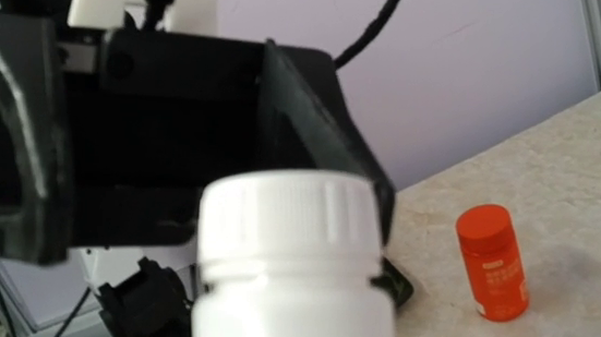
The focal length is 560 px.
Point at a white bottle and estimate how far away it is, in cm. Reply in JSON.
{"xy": [290, 242], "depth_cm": 7.5}
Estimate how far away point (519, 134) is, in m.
0.810
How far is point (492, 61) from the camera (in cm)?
83.6
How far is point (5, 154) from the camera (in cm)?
13.7
